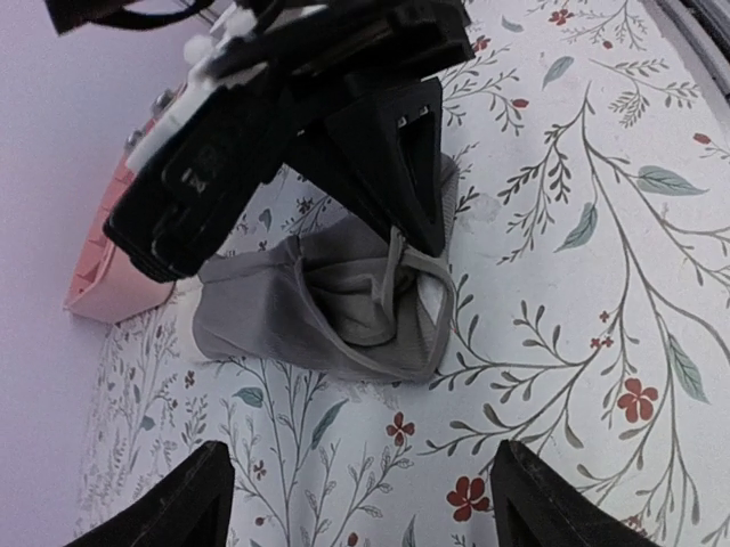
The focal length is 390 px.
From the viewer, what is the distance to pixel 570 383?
0.132m

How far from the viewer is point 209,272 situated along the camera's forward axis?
271 millimetres

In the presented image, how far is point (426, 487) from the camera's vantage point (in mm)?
150

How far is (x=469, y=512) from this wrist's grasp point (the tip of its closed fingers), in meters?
0.076

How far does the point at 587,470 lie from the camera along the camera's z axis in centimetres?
11.3

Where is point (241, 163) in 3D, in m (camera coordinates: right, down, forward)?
(-0.028, -0.025, 0.087)

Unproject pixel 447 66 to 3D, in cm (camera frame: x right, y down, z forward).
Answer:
(3.5, -8.3, 14.2)

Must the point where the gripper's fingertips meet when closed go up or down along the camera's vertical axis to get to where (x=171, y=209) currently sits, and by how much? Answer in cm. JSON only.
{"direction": "up", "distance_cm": 6.5}

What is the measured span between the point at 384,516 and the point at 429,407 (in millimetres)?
57

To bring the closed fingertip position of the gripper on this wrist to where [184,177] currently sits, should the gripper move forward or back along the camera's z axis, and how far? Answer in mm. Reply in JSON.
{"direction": "back", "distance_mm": 18}

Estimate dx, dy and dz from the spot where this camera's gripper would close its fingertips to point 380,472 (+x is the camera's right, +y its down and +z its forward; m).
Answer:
(0.008, 0.044, 0.072)

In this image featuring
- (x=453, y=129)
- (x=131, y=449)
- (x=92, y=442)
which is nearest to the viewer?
(x=453, y=129)

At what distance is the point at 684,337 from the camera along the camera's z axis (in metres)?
0.108

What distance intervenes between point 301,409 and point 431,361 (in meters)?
0.087

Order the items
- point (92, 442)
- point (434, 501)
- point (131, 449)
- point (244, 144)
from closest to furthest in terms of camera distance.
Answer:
point (244, 144) < point (434, 501) < point (131, 449) < point (92, 442)

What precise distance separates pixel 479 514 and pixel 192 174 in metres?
0.156

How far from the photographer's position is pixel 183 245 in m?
0.079

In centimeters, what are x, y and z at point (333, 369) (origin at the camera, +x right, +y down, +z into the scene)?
(-1.5, 5.4, 20.2)

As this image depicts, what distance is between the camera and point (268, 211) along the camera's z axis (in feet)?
1.044

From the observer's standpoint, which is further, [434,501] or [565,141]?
[565,141]

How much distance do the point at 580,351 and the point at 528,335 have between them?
0.077ft

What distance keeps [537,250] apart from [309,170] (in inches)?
4.13

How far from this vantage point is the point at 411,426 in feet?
0.547

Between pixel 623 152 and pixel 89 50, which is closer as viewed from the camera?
pixel 623 152

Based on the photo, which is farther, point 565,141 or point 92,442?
point 92,442

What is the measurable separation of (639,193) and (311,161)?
5.58 inches

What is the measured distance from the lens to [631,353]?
0.395ft
